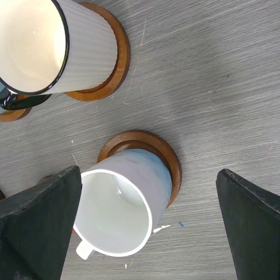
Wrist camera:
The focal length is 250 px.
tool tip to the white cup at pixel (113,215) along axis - 4 cm.
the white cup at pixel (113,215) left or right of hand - Left.
